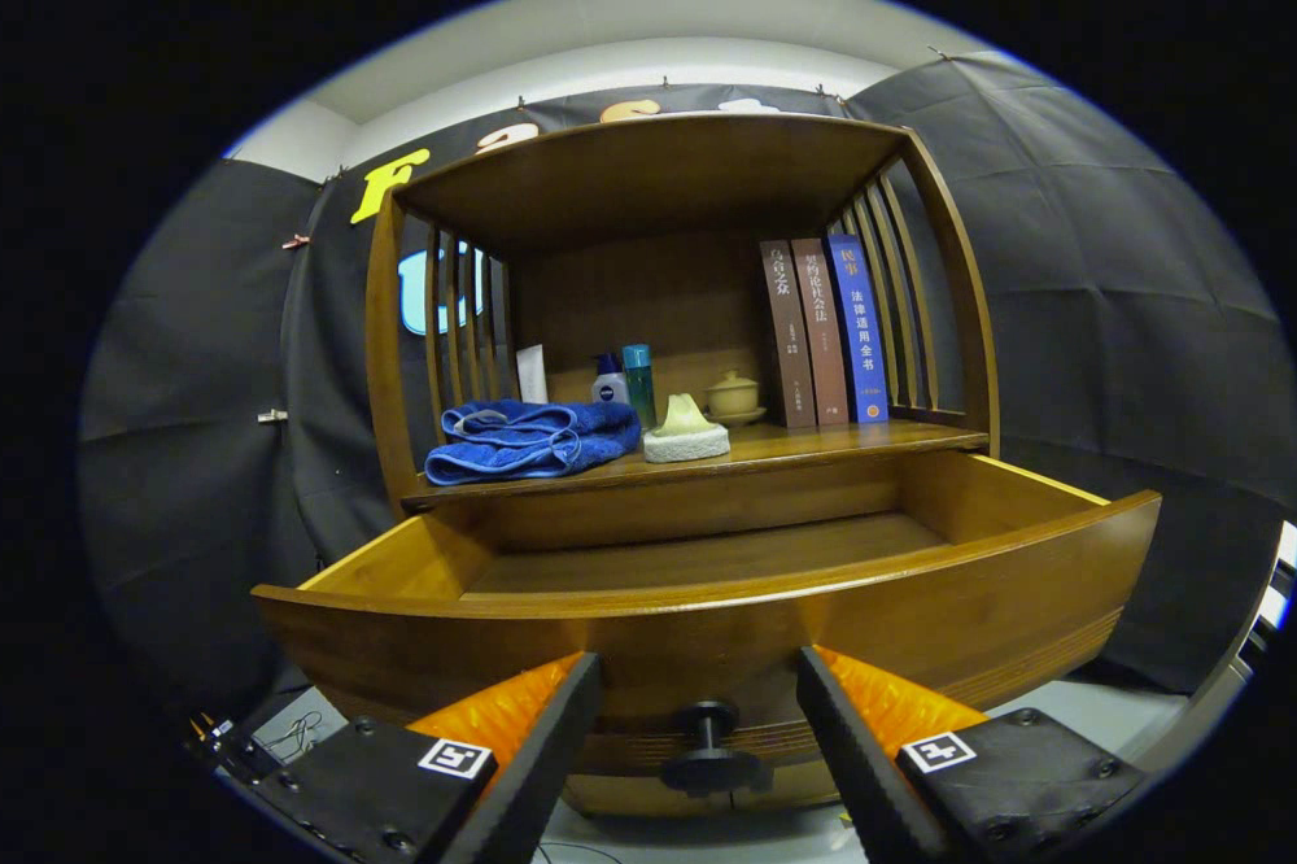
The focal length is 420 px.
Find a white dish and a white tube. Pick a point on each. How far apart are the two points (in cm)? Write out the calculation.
White dish: pixel (685, 435), depth ≈ 35.6 cm
White tube: pixel (532, 372), depth ≈ 56.1 cm
Offset in the image plane ≈ 26.6 cm
Depth offset = 56.1 − 35.6 = 20.5 cm
Total distance = √(offset in the image plane² + depth offset²) = √(26.6² + 20.5²) = 33.6 cm
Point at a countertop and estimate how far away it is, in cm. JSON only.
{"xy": [842, 448], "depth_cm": 32.7}
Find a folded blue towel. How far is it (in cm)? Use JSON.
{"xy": [529, 440], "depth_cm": 36.1}
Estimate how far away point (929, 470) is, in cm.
38.4
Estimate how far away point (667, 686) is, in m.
0.141
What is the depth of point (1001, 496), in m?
0.263
